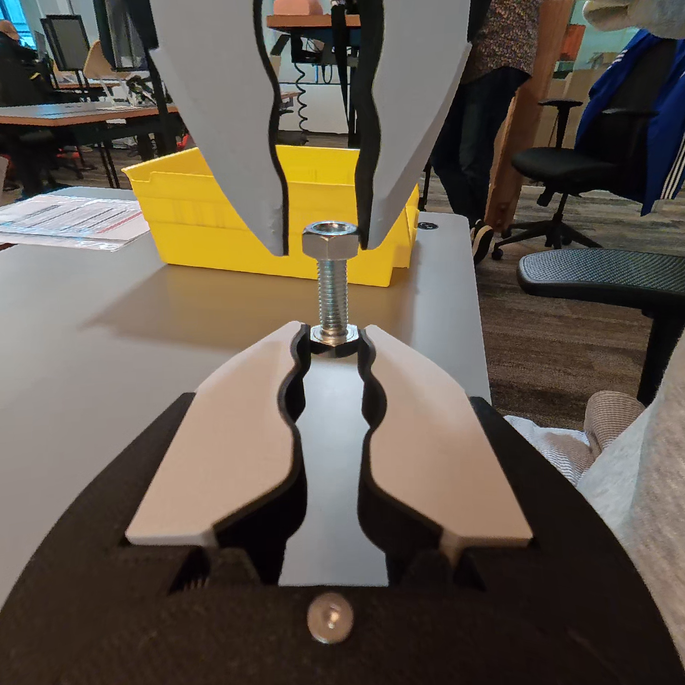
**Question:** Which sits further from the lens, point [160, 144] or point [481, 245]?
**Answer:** Point [160, 144].

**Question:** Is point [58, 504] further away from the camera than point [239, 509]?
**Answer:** Yes.

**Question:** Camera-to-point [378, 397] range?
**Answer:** 9.5 cm.

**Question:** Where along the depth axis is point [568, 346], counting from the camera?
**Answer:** 161.1 cm.

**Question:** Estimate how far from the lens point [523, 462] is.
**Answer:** 7.6 cm.

